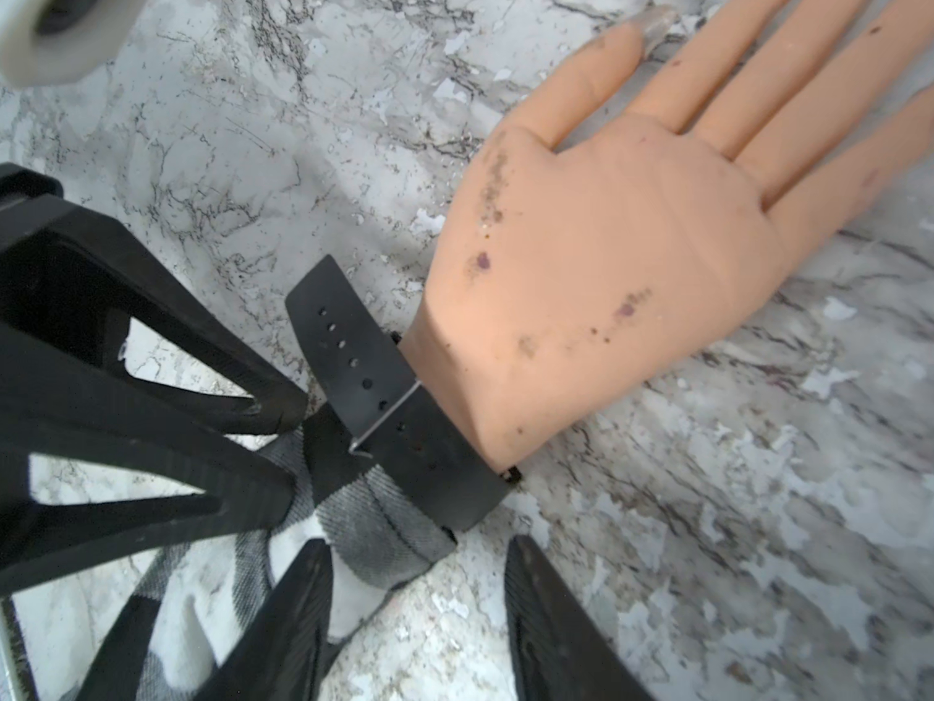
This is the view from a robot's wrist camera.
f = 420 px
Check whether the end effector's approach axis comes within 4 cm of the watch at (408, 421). Yes
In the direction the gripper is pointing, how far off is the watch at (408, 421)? ~1.9 cm
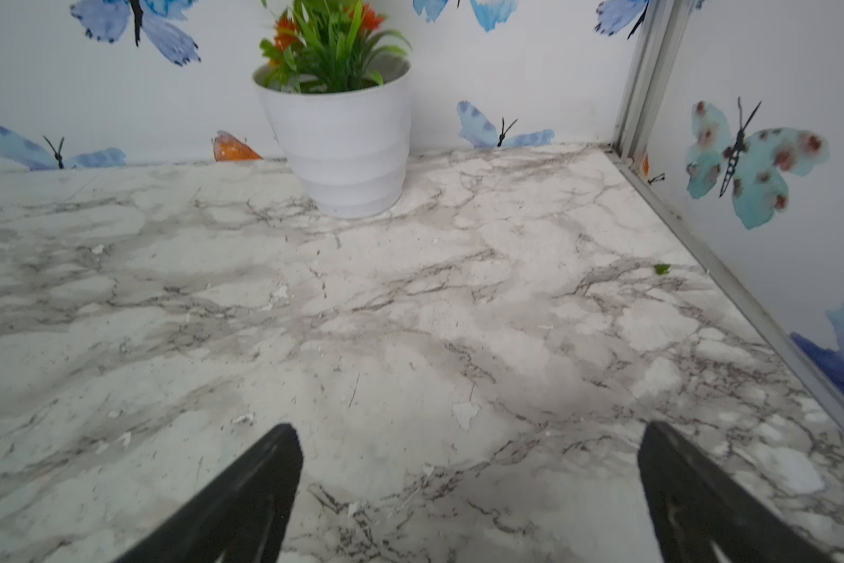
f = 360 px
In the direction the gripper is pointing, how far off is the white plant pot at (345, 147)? ~22.2 cm
